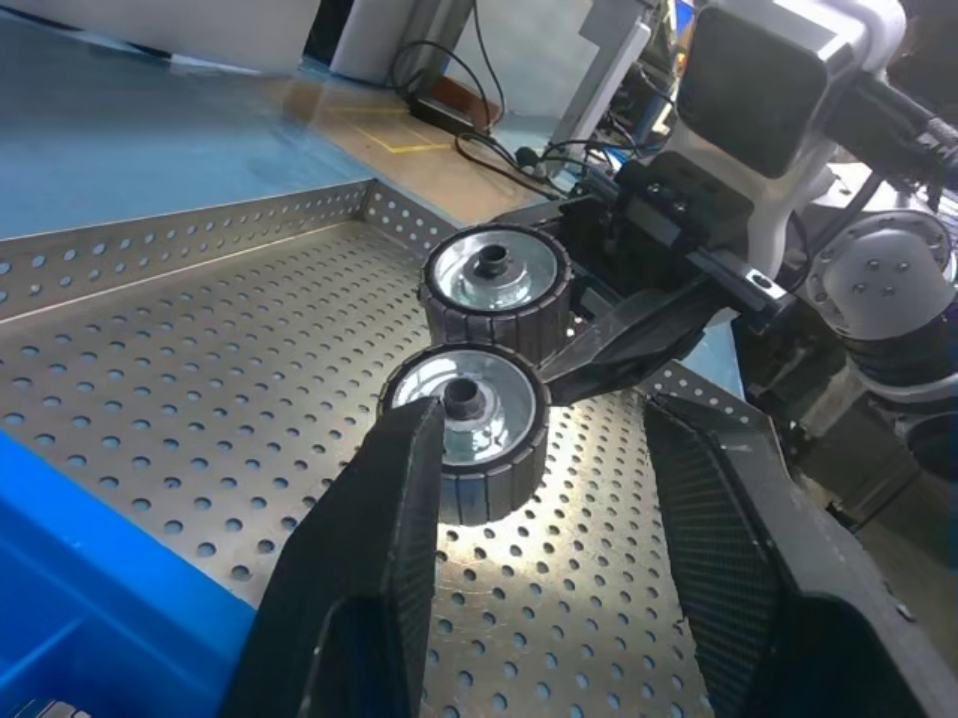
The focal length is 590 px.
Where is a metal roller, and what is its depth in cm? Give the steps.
Pixel: (497, 280)
Opposite edges: (423, 273), (570, 304)
Apparent size = √((570 − 423)² + (304 − 273)²) = 150 px
Physical size ≈ 3.8 cm
Depth = focal length × physical size / apparent size = 590 × 3.8 / 150 = 14.9 cm
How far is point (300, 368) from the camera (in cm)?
30.5
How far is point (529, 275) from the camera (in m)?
0.146
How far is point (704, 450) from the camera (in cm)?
8.0
